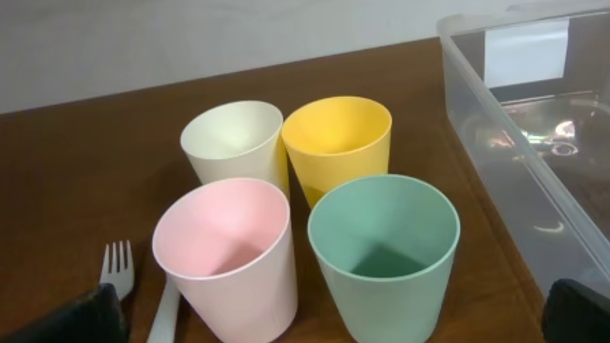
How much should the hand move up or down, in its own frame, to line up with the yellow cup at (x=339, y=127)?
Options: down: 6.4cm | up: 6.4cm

down: 6.4cm

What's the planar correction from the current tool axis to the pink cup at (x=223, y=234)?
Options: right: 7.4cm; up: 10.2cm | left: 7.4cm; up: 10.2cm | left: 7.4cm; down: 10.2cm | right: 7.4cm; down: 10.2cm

left: 7.4cm; down: 10.2cm

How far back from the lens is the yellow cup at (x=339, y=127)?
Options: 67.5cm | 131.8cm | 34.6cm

34.6cm

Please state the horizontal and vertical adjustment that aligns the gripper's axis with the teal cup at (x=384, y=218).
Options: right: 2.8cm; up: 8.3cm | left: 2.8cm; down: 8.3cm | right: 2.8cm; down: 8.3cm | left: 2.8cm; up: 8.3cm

right: 2.8cm; down: 8.3cm

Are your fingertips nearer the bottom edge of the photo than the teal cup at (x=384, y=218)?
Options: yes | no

yes

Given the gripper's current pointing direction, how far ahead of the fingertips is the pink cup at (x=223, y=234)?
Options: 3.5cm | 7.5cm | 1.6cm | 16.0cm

16.0cm

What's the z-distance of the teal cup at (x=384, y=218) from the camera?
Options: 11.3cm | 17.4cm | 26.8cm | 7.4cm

26.8cm

